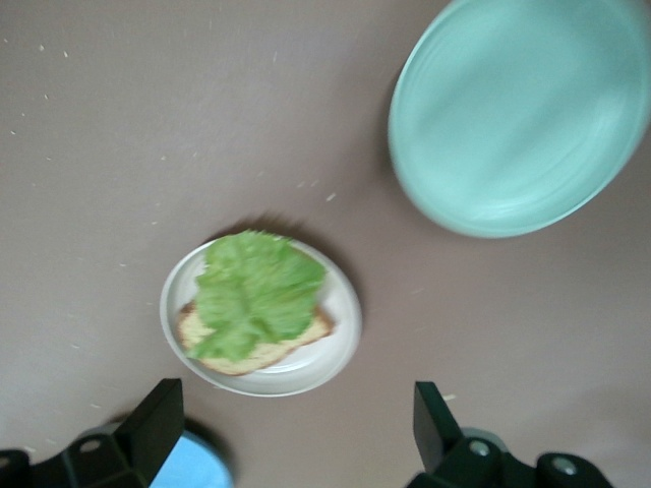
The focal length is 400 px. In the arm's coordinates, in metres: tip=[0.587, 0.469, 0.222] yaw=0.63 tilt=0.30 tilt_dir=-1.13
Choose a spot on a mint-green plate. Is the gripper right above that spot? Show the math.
Mint-green plate: at (521, 104)
Spot straight below the gripper: (327, 211)
Error right in the image ≈ 0.161 m
Error up in the image ≈ 0.097 m
Image right, in the arm's axes = (cos(yaw), sin(yaw)) = (cos(0.63), sin(0.63)) = (0.808, 0.589)
Image up, in the arm's axes = (-sin(yaw), cos(yaw)) = (-0.589, 0.808)
Move = error right * image right + error up * image up = 0.161 * (0.808, 0.589) + 0.097 * (-0.589, 0.808) = (0.073, 0.173) m
Goal = tip + move = (0.587, 0.469) + (0.073, 0.173) = (0.660, 0.642) m
Distance to move = sqrt(0.073^2 + 0.173^2) = 0.188 m
Lined up (within 0.02 m)? 0.188 >= 0.02, so no
